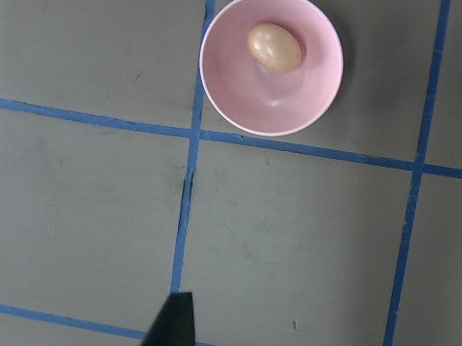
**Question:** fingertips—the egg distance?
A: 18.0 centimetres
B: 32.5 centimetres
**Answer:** B

